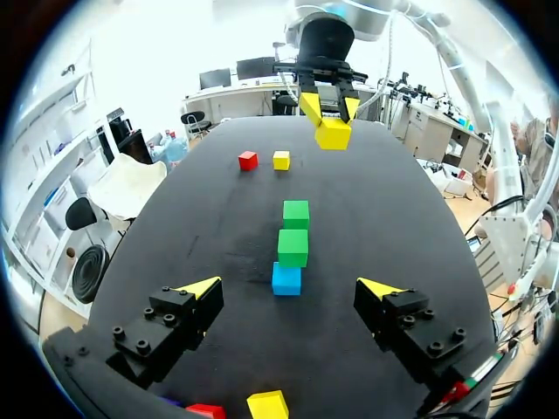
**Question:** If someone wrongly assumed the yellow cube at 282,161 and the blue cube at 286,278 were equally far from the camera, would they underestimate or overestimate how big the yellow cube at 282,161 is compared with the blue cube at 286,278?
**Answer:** underestimate

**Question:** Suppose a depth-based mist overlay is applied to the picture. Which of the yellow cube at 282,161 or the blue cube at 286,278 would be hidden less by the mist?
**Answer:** the blue cube

